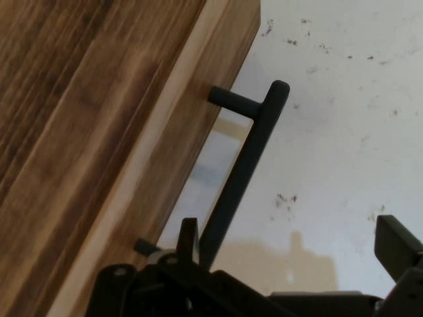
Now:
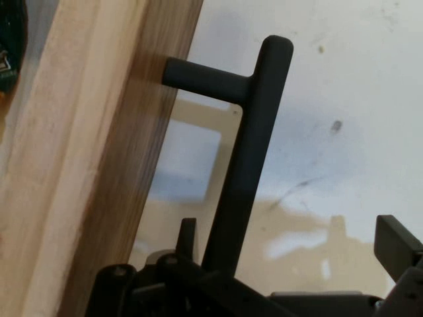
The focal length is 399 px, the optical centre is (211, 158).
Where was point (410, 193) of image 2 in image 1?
out of view
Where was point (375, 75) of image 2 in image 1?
out of view
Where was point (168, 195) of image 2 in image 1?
out of view
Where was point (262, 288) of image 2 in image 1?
out of view
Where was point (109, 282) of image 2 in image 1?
on the gripper
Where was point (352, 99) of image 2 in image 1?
out of view
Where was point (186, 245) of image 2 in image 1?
on the gripper
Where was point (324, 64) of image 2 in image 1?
out of view
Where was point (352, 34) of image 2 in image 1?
out of view
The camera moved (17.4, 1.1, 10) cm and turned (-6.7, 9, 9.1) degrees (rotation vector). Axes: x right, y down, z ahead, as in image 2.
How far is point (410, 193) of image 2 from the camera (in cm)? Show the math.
Match in image 1: out of view, so can't triangulate
Depth ≈ 25.1 cm
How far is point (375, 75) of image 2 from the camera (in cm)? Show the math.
Match in image 1: out of view, so can't triangulate
Depth ≈ 25.6 cm
